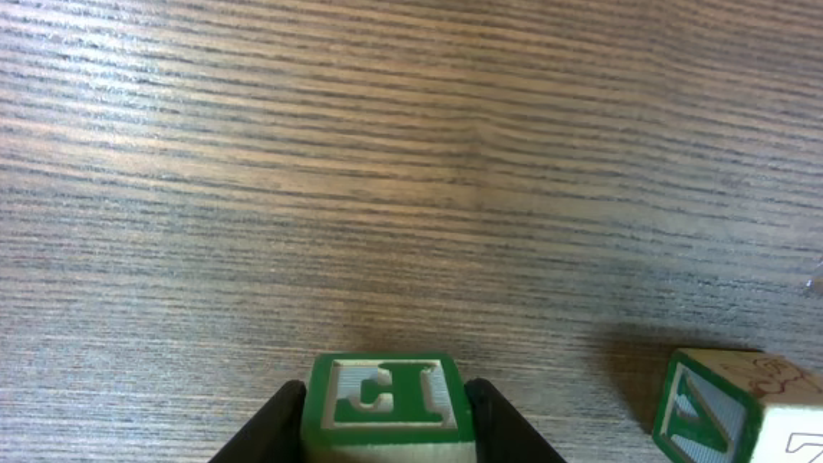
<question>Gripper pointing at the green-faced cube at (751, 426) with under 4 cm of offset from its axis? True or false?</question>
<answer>False.</answer>
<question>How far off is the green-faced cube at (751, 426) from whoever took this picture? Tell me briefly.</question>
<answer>10.1 cm, roughly.</answer>
